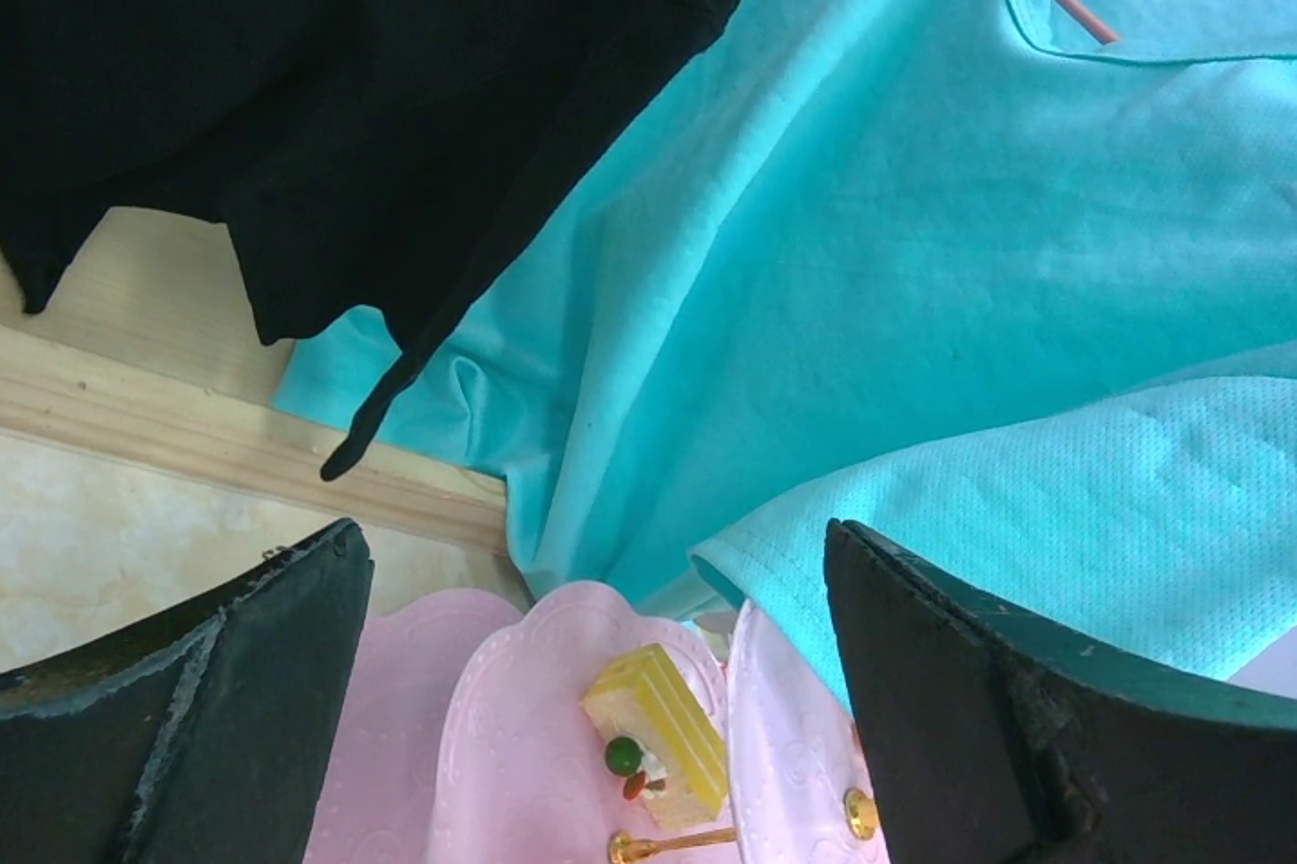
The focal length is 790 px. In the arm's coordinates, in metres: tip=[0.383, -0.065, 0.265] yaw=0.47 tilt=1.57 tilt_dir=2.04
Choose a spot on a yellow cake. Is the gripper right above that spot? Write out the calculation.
Yellow cake: pixel (642, 707)
Spot straight below the gripper: (184, 807)
Offset right in the picture ≈ 0.121 m
Offset up in the picture ≈ 0.031 m
Picture right, in the arm's axes = (cos(yaw), sin(yaw)) = (cos(0.47), sin(0.47)) = (0.892, 0.453)
Picture up, in the arm's axes = (-sin(yaw), cos(yaw)) = (-0.453, 0.892)
Move = offset right · picture right + offset up · picture up = 0.121 · (0.892, 0.453) + 0.031 · (-0.453, 0.892) = (0.094, 0.082) m
New position = tip + move = (0.383, -0.065) + (0.094, 0.082) = (0.477, 0.017) m
Length of the move = √(0.094² + 0.082²) = 0.125 m
Lined up (within 0.02 m)? 0.125 ≥ 0.02, so no
